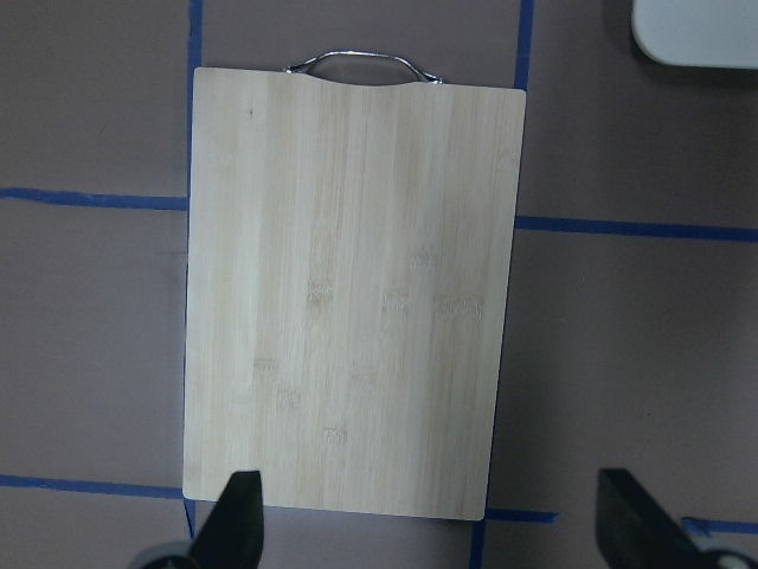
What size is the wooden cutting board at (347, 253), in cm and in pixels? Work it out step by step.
Physical size ~ 32.6 cm
Edges: (330, 508), (359, 87)
Size in the image = sqrt((359 - 330)**2 + (508 - 87)**2) = 422 px
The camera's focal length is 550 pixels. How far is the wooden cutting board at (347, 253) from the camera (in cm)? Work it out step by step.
Depth = focal length * physical size / size in the image = 550 * 32.6 / 422 = 42.5 cm
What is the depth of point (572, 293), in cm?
42.4
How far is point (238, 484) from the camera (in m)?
0.14
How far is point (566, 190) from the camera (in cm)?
41.4
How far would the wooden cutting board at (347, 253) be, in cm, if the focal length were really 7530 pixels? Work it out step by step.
Depth = focal length * physical size / size in the image = 7530 * 32.6 / 422 = 581.7 cm
